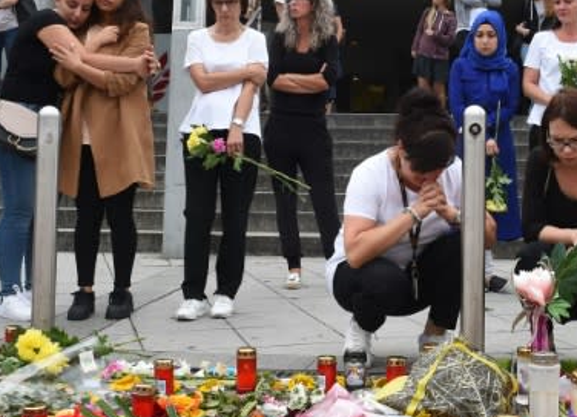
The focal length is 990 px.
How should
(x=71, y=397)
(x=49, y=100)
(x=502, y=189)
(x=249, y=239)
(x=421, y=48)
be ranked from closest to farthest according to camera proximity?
(x=71, y=397), (x=49, y=100), (x=502, y=189), (x=249, y=239), (x=421, y=48)

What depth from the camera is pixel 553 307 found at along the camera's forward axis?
324 centimetres

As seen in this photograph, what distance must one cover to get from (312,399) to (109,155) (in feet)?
7.48

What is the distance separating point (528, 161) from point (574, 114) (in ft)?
1.48

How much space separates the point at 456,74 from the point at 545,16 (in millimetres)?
4822

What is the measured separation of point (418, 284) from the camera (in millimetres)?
3950

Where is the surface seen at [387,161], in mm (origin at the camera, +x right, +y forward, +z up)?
(392, 3899, 185)

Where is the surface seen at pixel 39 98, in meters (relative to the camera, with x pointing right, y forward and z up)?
(-1.23, 5.06, 0.55)

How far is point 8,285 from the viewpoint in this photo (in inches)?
195

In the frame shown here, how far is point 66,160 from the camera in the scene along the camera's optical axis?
510 cm

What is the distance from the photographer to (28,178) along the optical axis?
16.4 feet

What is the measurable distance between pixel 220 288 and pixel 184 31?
3.02 meters

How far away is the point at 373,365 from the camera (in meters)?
4.07

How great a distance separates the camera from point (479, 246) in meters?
3.63

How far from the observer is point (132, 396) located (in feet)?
10.5

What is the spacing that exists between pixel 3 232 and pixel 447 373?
2708 millimetres

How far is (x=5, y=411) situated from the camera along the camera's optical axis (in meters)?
3.24

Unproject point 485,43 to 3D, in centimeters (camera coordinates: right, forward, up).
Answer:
(124, 616, 104)

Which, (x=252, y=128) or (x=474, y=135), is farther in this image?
(x=252, y=128)

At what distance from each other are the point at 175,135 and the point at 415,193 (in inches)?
155

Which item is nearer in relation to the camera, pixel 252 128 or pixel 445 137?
pixel 445 137

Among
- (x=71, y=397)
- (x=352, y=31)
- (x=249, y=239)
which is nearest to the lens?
(x=71, y=397)
